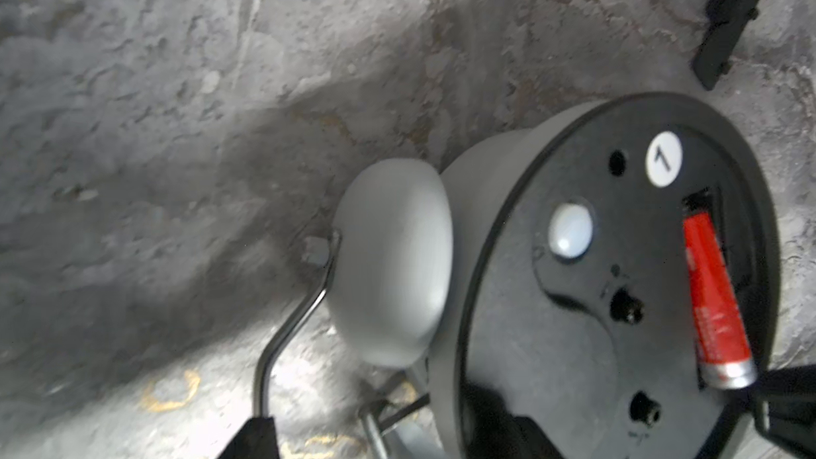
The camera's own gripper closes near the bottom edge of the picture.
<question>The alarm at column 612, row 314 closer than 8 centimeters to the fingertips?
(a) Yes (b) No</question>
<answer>a</answer>
